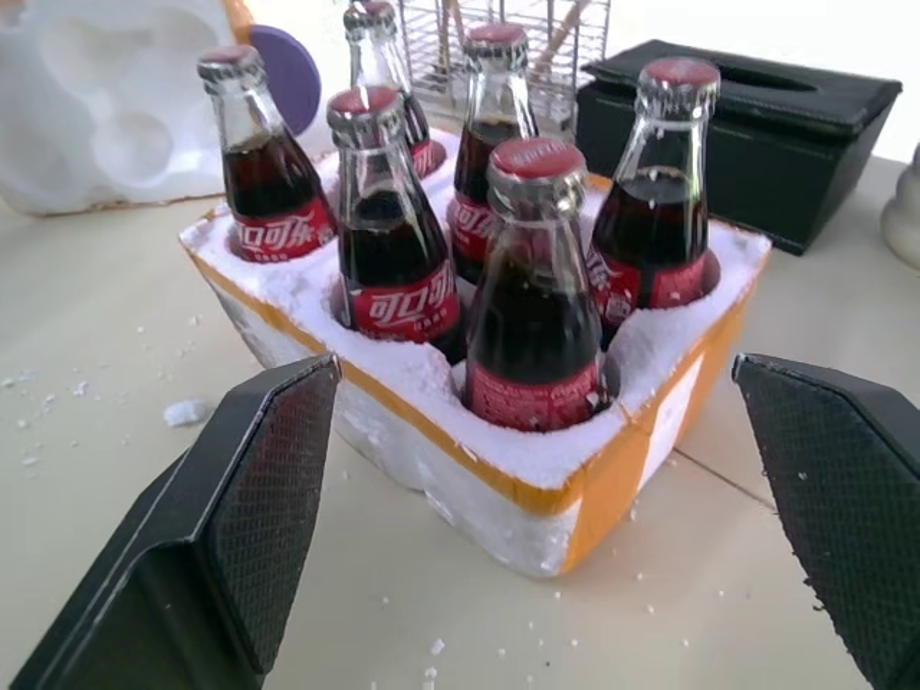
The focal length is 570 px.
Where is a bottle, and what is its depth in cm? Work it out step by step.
Pixel: (276, 197)
Opposite edges: (246, 46), (289, 259)
Apparent size = sqrt((289 - 246)**2 + (259 - 46)**2) = 217 px
Real size ~ 9.6 cm
Distance from the camera = focal length * real size / apparent size = 570 * 9.6 / 217 = 25.2 cm
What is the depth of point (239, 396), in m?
0.08
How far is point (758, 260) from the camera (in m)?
0.24
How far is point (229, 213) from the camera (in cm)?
31.2
